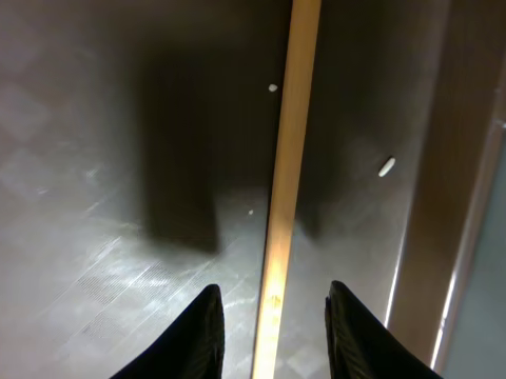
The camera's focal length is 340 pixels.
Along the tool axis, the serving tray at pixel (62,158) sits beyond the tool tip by 19 mm.
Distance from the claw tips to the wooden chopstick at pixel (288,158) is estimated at 45 mm.
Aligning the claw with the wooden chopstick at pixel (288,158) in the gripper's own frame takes 6 mm right and 36 mm up.
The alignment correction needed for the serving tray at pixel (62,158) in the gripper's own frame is 58 mm left and 39 mm up.
